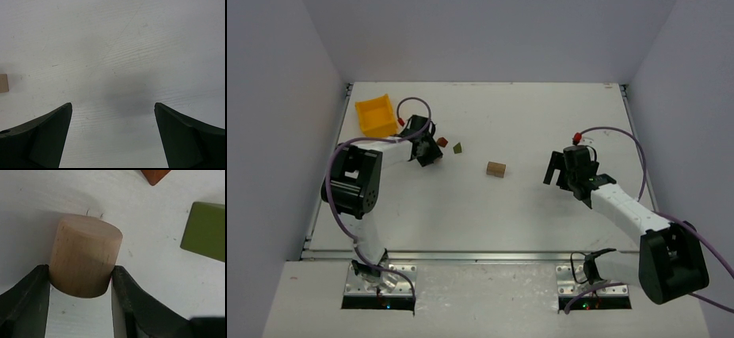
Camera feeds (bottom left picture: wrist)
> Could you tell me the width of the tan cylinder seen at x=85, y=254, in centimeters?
2.9 centimeters.
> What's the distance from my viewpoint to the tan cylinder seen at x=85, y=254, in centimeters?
12.4 centimeters.
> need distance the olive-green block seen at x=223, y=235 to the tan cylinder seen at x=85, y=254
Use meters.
0.085 meters.
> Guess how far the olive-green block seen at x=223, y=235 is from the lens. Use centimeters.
16.2 centimeters.
